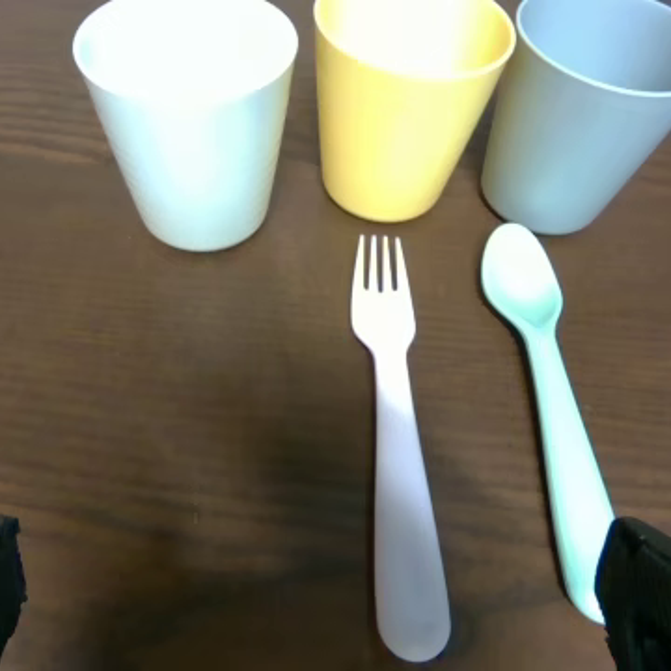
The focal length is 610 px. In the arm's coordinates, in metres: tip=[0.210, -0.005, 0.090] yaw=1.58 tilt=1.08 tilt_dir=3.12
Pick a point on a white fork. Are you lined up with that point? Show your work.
White fork: pixel (407, 561)
Spot straight below the gripper: (276, 653)
Offset right in the image ≈ 0.040 m
Offset up in the image ≈ 0.026 m
Image right, in the arm's axes = (cos(yaw), sin(yaw)) = (cos(1.58), sin(1.58)) = (-0.009, 1.000)
Image up, in the arm's axes = (-sin(yaw), cos(yaw)) = (-1.000, -0.009)
Move = offset right * image right + offset up * image up = 0.040 * (-0.009, 1.000) + 0.026 * (-1.000, -0.009) = (-0.026, 0.040) m
New position = tip + move = (0.210, -0.005) + (-0.026, 0.040) = (0.184, 0.035) m
Length of the move = sqrt((-0.026)^2 + 0.040^2) = 0.048 m
Lined up (within 0.02 m)? 0.048 >= 0.02, so no
